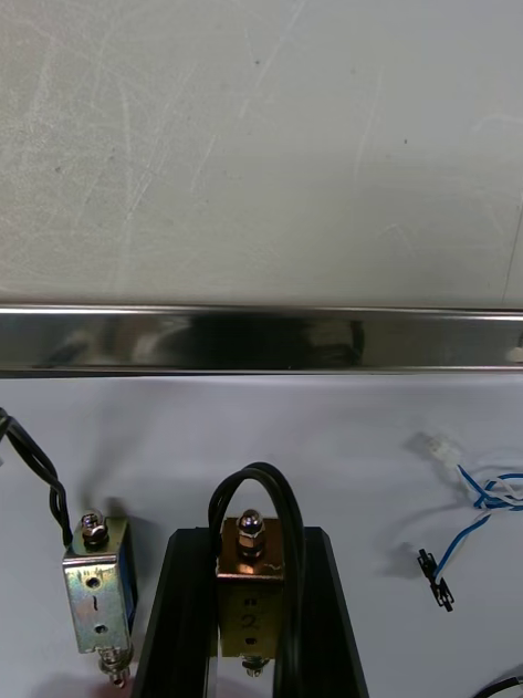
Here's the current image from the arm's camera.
Question: Need the farther of the tray at (262, 340) and the surface at (77, 656) from the camera.
Answer: surface at (77, 656)

Question: The surface at (251, 145) from the tray at (262, 340), distance, in millimetres?
Answer: 45

Question: What depth would a depth sensor at the camera report for the surface at (123, 112), in millimetres?
Answer: 91

Question: At what distance from the camera does the surface at (72, 216) appear, in millimetres?
Answer: 96

Question: Depth reading at the surface at (166, 297), in millimetres?
Answer: 104

Question: Can you measure the surface at (260, 33) to the surface at (123, 112), in millimetres?
Answer: 34

Question: Estimate how far the surface at (125, 405) lies from the surface at (77, 656) in the physical scene. Measure in millimetres.
Answer: 85

Question: So how far away from us is the surface at (125, 405) in this picture, in millimetres?
Answer: 108

